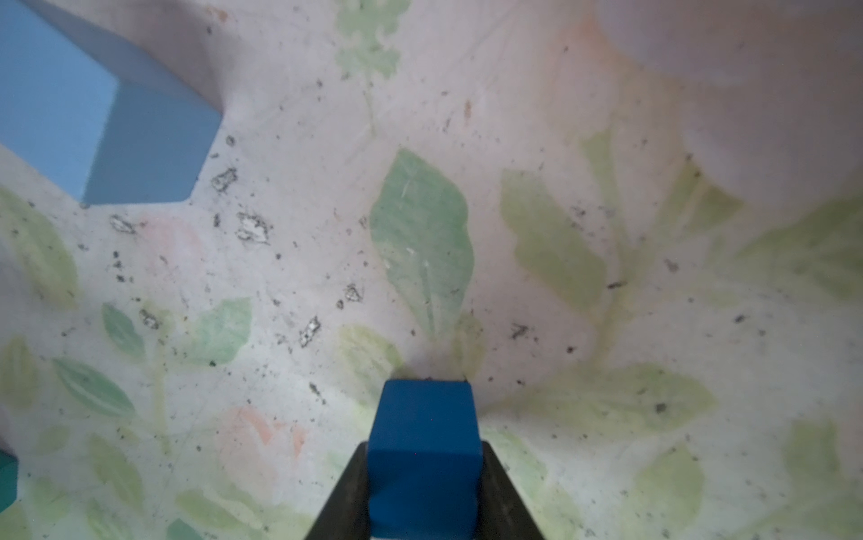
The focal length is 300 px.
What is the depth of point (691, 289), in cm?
8.8
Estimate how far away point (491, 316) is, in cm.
9.7
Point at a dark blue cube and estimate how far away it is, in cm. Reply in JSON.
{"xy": [424, 441], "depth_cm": 8.0}
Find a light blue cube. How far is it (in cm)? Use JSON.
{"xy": [103, 119], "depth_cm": 6.5}
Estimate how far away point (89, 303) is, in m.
0.113
